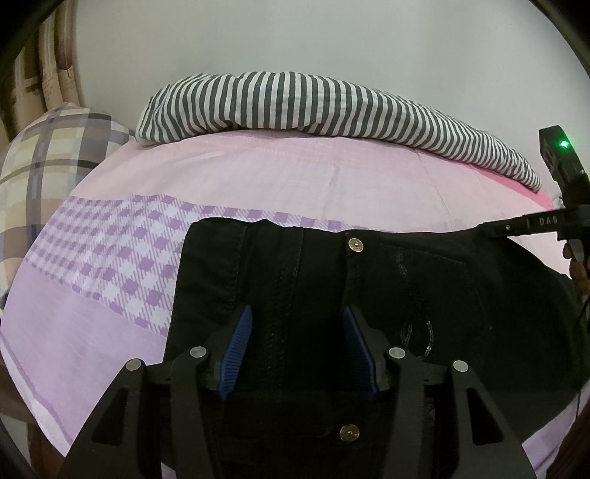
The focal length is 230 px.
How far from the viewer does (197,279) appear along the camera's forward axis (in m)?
0.109

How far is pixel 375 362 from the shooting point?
67 millimetres

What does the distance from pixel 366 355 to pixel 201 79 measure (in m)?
0.439

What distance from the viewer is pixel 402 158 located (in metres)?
0.312

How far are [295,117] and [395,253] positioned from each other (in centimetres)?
27.0

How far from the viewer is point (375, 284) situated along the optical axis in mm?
125

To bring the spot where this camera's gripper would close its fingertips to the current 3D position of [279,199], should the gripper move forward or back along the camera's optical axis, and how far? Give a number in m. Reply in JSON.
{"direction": "forward", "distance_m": 0.095}

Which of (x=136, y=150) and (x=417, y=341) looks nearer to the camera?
(x=417, y=341)

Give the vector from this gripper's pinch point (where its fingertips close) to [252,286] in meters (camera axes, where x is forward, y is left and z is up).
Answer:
(-0.015, 0.022, 0.015)

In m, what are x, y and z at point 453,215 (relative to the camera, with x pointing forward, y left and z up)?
(0.230, -0.198, 0.042)

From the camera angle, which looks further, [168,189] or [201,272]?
[168,189]

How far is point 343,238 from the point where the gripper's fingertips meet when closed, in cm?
5.2

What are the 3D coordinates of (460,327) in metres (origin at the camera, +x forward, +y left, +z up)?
(0.119, -0.114, -0.054)

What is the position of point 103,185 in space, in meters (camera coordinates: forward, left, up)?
(0.240, 0.285, 0.095)

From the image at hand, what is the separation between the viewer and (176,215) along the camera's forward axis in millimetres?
202

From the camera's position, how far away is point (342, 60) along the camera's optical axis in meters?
0.359

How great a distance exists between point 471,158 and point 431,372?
478 millimetres

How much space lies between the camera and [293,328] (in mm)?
108

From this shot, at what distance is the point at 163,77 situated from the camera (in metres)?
0.384

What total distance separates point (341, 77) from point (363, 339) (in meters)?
0.522

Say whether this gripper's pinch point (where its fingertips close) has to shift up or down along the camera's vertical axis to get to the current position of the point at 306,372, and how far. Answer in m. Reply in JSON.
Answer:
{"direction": "down", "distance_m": 0.025}

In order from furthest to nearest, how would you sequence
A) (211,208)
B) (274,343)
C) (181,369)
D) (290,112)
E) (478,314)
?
(290,112), (211,208), (478,314), (274,343), (181,369)

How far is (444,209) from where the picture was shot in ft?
0.776

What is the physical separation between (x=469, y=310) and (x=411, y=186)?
187mm

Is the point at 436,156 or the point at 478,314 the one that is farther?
the point at 436,156

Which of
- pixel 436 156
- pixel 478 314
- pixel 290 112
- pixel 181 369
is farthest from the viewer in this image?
pixel 436 156

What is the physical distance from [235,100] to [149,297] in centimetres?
29.6
